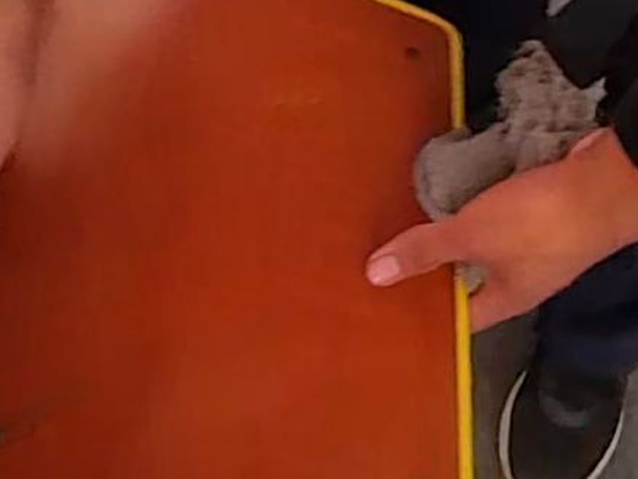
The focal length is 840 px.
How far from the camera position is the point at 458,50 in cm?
50.3

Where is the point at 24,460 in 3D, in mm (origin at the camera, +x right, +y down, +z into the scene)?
(-105, 80, 317)

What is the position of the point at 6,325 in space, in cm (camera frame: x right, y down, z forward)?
(-11.9, 3.3, 33.7)

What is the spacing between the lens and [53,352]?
341 millimetres

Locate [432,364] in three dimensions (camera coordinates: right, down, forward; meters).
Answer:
(0.057, 0.061, 0.406)

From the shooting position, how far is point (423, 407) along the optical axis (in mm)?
392

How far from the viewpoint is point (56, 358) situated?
341 millimetres

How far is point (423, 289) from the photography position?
43.2 cm

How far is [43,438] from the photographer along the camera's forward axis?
324 millimetres

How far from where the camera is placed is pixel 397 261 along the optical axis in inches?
15.59

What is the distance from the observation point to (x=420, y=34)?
19.88 inches

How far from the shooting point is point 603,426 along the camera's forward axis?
0.76 meters
